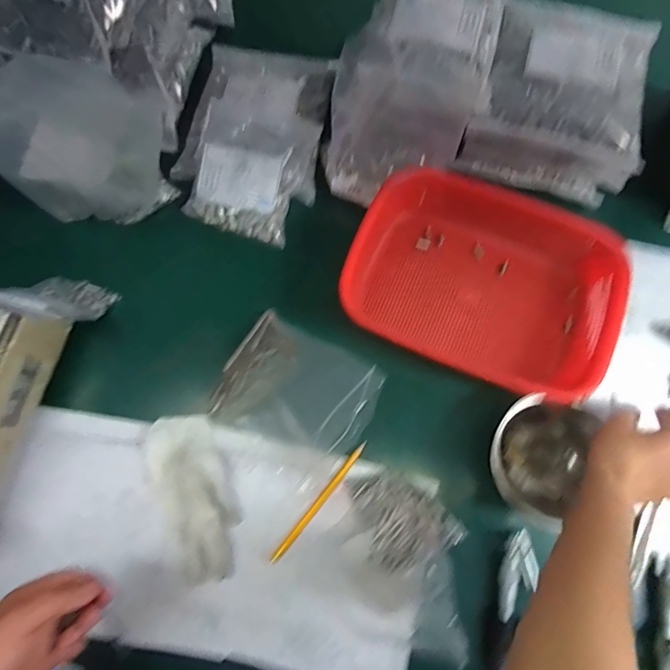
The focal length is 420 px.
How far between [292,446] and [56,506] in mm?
254

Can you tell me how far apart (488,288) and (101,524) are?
1.689 ft

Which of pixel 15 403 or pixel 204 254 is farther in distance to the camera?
pixel 204 254

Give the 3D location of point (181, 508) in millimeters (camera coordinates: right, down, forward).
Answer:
(-160, 181, 440)

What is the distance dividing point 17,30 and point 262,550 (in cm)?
64.3

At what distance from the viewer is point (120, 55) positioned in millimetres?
496

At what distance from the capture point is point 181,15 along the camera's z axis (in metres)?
0.53

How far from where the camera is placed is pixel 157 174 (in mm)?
521

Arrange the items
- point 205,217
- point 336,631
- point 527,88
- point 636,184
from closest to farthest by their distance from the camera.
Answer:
point 336,631, point 527,88, point 205,217, point 636,184

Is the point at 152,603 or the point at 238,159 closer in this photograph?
the point at 152,603

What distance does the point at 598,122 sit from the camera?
448 mm

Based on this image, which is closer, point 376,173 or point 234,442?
point 234,442

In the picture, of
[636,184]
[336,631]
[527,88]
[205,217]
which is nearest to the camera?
[336,631]

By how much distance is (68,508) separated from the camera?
44.5cm

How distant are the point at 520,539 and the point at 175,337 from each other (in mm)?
474

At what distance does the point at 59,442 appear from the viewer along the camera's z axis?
0.46 meters

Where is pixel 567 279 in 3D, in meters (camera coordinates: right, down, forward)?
(0.281, -0.067, 0.508)

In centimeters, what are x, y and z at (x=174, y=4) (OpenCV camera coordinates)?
(-19.6, -40.5, 51.4)

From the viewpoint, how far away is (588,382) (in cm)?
42.5

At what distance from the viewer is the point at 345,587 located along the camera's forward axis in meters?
0.43

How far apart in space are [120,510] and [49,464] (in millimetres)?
91

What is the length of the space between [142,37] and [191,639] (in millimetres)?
673

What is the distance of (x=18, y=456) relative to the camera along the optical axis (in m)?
0.44
